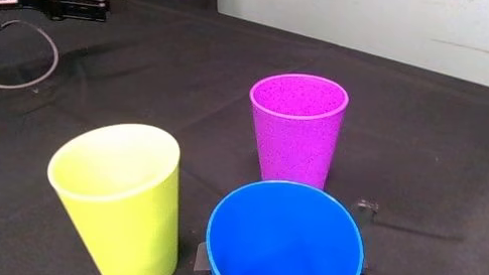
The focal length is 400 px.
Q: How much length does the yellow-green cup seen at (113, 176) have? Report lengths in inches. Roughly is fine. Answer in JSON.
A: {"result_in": 4}
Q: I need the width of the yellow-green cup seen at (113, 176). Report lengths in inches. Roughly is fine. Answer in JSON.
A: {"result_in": 2}
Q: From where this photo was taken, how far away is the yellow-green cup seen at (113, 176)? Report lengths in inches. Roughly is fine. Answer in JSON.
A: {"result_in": 9}
